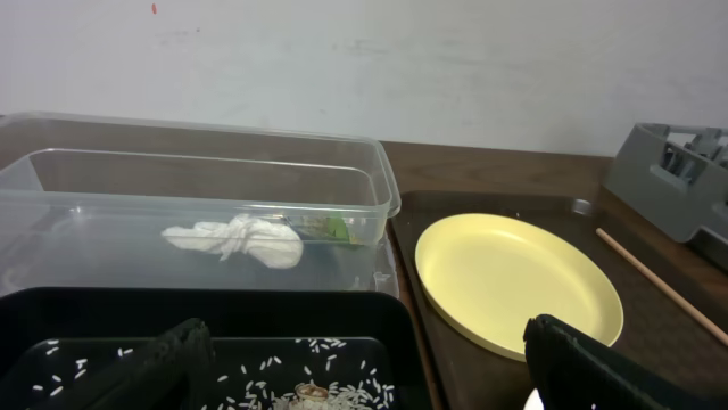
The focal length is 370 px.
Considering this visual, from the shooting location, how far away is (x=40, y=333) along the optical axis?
24.6cm

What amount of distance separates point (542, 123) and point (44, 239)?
66.9 centimetres

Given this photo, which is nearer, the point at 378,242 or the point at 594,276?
the point at 378,242

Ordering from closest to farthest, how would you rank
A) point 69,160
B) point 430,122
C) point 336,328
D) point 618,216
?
point 336,328 → point 69,160 → point 618,216 → point 430,122

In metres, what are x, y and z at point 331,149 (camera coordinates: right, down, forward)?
(-0.034, -0.054, 0.359)

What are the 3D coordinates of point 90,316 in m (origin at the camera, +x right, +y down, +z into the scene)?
(-0.188, 0.075, 0.249)

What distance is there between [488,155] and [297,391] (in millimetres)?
499

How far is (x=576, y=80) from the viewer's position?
60.1cm

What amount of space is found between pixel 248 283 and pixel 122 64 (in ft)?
1.415

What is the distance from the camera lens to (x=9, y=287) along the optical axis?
0.263 metres

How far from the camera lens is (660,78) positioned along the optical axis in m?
0.616

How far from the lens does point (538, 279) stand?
0.364 m

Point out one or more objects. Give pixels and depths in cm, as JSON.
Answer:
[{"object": "tub", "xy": [68, 171], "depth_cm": 34.0}]

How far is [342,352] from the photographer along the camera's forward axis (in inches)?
10.70

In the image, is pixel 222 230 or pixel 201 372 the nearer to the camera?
pixel 201 372

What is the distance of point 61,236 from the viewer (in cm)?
24.0

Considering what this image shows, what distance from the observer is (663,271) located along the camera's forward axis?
0.395 meters

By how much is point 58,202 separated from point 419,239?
30.3 centimetres
